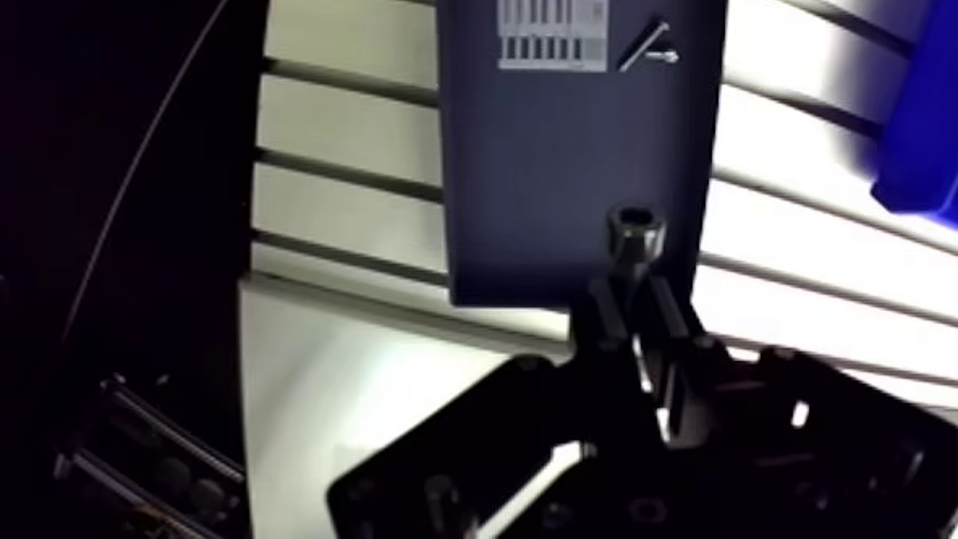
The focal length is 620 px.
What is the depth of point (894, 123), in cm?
28.7
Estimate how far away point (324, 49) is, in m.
0.286
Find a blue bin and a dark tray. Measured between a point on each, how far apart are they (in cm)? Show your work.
Blue bin: at (953, 152), depth: about 23.4 cm
Dark tray: at (576, 140), depth: about 30.0 cm
Difference in the image plane: about 17.4 cm
Depth difference = 30.0 - 23.4 = 6.6 cm
Distance = sqrt(difference in the image plane^2 + depth difference^2) = sqrt(17.4^2 + 6.6^2) = 18.6 cm
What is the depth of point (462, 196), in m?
0.313
